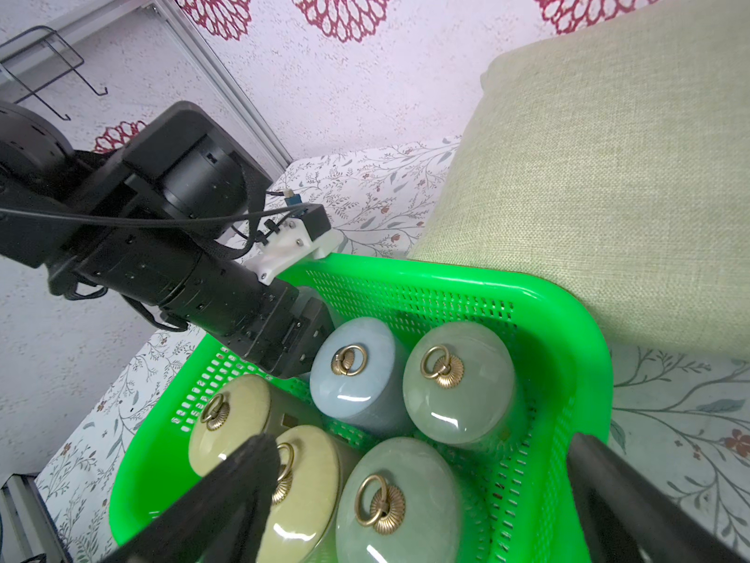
[request] Where do I need to move, side to side and up and down, to be pointing at the pale green canister in inches? No need to be exact. Use signs: + is right and down.
[reply] (-1, 4)
